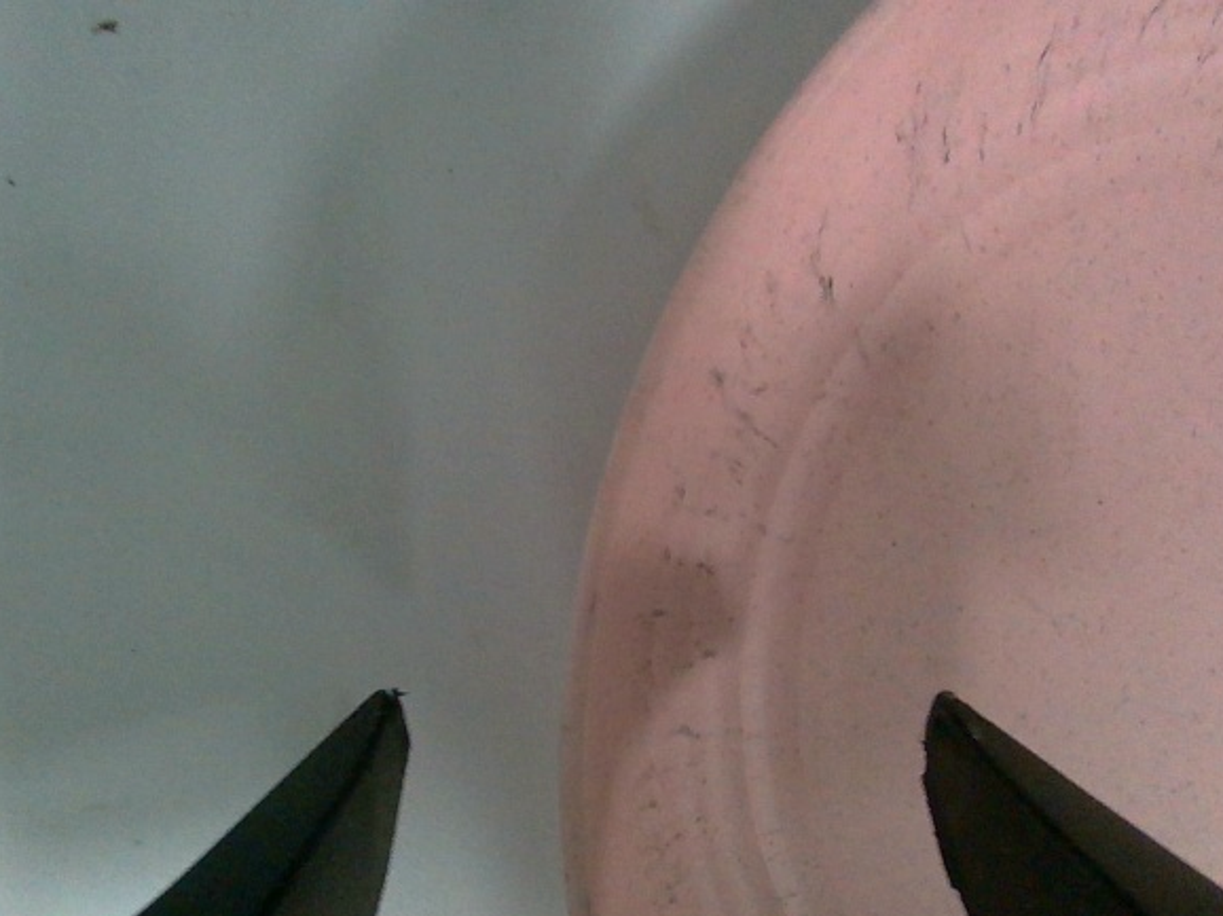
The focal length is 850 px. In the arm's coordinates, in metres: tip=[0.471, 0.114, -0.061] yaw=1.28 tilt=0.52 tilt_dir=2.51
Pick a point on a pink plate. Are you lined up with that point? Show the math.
Pink plate: at (932, 453)
Spot straight below the gripper: (623, 680)
Offset right in the image ≈ 0.043 m
Offset up in the image ≈ 0.031 m
Image right, in the arm's axes = (cos(yaw), sin(yaw)) = (cos(1.28), sin(1.28)) = (0.287, 0.958)
Image up, in the arm's axes = (-sin(yaw), cos(yaw)) = (-0.958, 0.287)
Move = offset right × image right + offset up × image up = 0.043 × (0.287, 0.958) + 0.031 × (-0.958, 0.287) = (-0.017, 0.050) m
Goal = tip + move = (0.471, 0.114) + (-0.017, 0.050) = (0.454, 0.164) m
Distance to move = √((-0.017)² + 0.050²) = 0.053 m
Lined up (within 0.02 m)? 0.053 ≥ 0.02, so no
